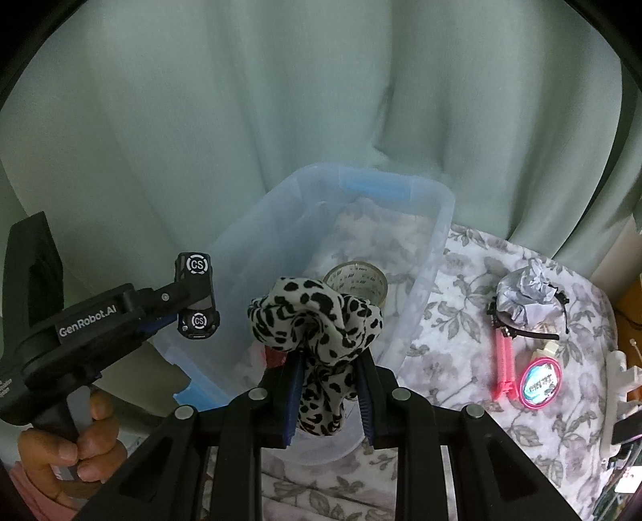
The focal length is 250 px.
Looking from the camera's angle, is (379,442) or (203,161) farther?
(203,161)

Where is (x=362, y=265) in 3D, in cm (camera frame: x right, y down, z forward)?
(5.0, -1.9, 32.4)

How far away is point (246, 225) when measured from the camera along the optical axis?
0.27 meters

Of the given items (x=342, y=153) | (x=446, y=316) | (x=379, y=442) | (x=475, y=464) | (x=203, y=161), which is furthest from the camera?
(x=342, y=153)

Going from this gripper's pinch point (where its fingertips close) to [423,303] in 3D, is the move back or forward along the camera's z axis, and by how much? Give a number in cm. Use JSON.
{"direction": "forward", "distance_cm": 3.7}

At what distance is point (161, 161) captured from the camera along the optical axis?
22.7 centimetres

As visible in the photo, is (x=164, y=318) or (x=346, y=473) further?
(x=346, y=473)

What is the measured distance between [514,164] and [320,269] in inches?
14.45

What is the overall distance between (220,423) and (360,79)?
40.9cm

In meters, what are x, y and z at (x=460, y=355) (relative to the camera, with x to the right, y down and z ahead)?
(0.179, 0.099, 0.278)

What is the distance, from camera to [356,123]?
1.092 feet

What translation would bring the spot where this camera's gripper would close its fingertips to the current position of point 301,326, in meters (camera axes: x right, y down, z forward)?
(-0.011, -0.017, -0.029)

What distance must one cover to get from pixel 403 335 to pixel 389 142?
1.162ft

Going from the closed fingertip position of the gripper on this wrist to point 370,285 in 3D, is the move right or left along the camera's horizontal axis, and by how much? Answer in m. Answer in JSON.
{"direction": "right", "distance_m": 0.060}

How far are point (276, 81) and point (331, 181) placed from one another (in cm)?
19.1

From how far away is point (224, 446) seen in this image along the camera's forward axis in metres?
0.05

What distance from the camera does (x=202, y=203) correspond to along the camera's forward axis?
0.994 feet

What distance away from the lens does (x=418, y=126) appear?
1.014 ft

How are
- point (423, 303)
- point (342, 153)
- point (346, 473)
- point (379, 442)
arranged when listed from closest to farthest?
point (379, 442) < point (423, 303) < point (346, 473) < point (342, 153)

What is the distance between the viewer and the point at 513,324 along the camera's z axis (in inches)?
9.74

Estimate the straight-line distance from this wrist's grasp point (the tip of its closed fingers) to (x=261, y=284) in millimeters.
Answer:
203

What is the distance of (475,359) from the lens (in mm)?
269

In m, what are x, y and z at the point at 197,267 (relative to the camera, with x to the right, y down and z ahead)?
(-0.083, -0.008, 0.146)

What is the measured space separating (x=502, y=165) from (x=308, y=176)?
30.4cm

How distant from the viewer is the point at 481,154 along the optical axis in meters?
0.28

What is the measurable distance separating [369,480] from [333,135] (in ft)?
1.57

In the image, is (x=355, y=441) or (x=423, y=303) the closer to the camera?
(x=355, y=441)
